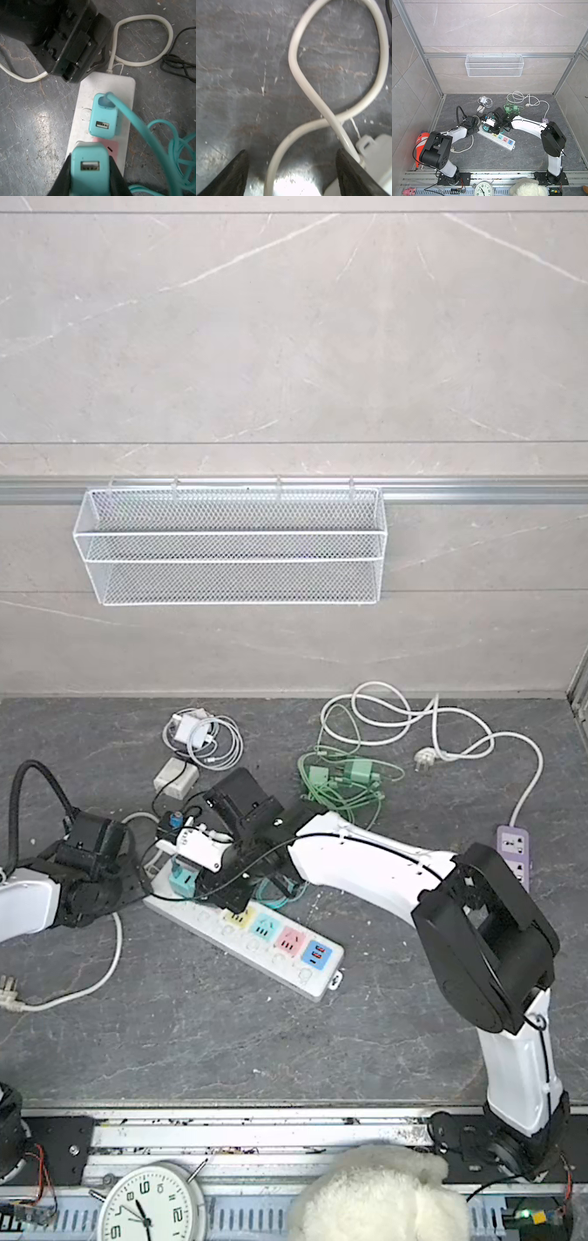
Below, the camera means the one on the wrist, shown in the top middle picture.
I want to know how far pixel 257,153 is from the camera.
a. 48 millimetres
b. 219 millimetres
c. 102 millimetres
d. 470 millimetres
c
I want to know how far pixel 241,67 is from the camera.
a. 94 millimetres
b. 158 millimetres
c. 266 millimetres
a
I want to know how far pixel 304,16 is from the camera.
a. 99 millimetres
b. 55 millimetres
a
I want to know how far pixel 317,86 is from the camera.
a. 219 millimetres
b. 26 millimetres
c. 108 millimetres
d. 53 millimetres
c
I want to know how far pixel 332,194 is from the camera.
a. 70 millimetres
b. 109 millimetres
b
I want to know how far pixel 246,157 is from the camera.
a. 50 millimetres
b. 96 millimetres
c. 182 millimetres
b
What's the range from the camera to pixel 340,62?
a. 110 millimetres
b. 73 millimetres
a
